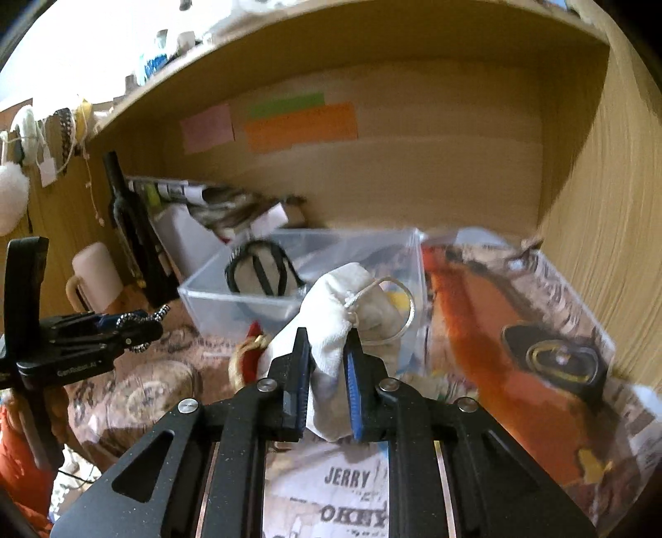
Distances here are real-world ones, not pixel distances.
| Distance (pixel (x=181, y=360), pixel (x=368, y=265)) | 289mm. |
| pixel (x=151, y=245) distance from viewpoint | 354mm. |
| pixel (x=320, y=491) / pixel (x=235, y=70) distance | 454mm. |
